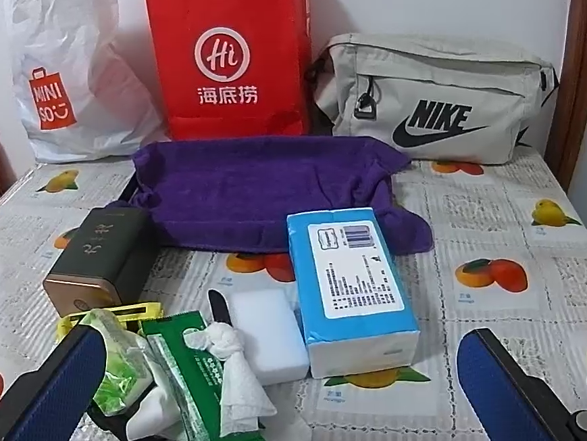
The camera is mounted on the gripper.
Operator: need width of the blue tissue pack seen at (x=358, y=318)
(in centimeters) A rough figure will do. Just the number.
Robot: 9
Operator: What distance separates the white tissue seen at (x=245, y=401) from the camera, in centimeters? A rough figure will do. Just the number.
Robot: 27
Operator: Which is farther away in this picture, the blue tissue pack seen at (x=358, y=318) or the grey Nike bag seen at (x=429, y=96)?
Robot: grey Nike bag
